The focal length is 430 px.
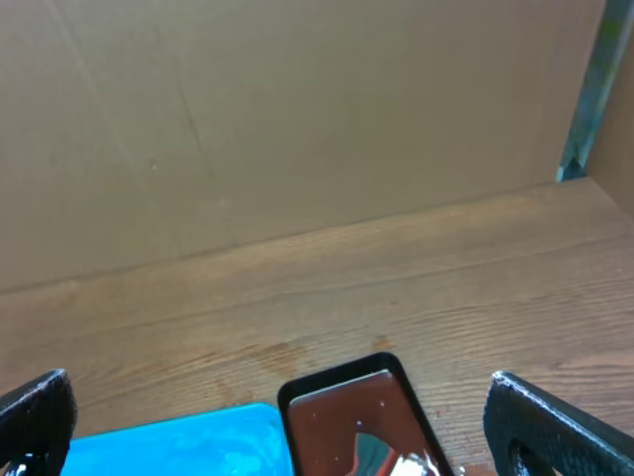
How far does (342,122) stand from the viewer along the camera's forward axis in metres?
0.765

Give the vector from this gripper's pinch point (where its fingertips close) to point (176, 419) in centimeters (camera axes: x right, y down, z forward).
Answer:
(-21.1, 25.0, 55.7)

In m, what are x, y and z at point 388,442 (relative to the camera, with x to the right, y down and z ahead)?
(0.095, 0.274, 0.586)

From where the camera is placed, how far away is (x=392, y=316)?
2.424ft

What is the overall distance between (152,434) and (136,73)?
57.0cm

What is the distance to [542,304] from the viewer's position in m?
0.713

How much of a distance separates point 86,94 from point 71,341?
1.550 feet

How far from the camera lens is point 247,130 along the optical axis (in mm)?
752

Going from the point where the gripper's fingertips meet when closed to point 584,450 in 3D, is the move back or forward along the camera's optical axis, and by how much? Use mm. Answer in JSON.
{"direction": "back", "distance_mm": 25}

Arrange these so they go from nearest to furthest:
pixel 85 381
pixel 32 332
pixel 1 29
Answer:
pixel 1 29 → pixel 85 381 → pixel 32 332

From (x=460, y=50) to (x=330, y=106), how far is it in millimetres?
221

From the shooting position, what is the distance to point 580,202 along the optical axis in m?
0.860

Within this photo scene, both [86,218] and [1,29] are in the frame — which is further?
[86,218]

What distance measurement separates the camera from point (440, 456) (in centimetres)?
56.6

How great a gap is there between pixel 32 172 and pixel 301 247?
0.540m

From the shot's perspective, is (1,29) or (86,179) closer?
(1,29)

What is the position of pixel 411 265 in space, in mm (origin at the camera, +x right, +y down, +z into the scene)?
(173, 50, 815)

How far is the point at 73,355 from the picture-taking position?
78.0 centimetres

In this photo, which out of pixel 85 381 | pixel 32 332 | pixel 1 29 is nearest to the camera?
pixel 1 29

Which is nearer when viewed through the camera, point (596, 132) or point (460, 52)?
point (460, 52)

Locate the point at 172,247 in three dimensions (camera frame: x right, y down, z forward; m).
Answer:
(-0.317, 0.022, 0.912)

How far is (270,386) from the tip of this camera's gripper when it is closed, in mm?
619

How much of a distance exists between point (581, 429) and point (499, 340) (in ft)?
2.181

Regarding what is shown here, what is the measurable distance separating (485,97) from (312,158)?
0.316 metres

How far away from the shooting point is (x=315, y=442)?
0.600m

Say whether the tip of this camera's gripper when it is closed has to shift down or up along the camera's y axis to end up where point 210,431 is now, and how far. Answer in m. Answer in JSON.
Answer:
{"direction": "down", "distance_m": 0.258}

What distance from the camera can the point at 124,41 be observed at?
62.8 centimetres
